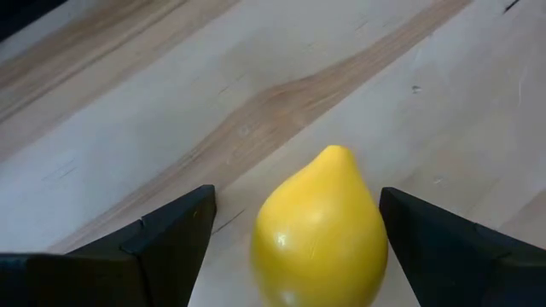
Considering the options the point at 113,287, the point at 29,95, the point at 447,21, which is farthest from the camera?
the point at 447,21

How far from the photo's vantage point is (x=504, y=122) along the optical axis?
125 millimetres

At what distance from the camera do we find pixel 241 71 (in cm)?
11.4

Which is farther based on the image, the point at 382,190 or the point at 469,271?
the point at 382,190

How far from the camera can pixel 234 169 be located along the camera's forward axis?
0.112 metres

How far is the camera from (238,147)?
11.2 centimetres

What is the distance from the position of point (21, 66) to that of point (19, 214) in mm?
56

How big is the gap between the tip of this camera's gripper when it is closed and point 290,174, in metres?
0.013

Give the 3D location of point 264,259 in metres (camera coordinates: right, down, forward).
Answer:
(-0.003, 0.032, 0.085)

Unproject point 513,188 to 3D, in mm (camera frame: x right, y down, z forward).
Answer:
(109, 15, 124)

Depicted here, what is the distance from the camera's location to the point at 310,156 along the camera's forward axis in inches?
4.53

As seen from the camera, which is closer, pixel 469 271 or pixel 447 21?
pixel 469 271

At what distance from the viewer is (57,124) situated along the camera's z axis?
4.14 inches

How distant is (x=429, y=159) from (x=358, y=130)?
0.035 meters

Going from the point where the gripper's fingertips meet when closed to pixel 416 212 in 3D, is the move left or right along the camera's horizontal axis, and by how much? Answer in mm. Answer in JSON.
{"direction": "right", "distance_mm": 33}

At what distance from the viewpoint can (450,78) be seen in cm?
12.4

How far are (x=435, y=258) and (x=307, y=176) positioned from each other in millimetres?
43

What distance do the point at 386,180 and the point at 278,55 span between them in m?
0.070

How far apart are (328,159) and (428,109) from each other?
6.2 cm

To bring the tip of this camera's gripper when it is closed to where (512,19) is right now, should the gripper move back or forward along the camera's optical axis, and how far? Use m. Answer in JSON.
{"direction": "forward", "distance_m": 0.019}

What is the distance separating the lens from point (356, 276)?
7.9 centimetres

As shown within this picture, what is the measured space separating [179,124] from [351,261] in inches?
3.15

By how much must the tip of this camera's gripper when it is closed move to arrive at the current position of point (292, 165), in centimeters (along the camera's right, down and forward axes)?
(-0.3, -1.5, 0.5)

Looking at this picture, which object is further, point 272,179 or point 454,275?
point 272,179

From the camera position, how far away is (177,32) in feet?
0.368

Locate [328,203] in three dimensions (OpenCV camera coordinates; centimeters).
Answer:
(1.6, 1.4, 8.3)

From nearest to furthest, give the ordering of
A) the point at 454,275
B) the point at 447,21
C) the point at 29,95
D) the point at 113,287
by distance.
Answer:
the point at 113,287
the point at 454,275
the point at 29,95
the point at 447,21
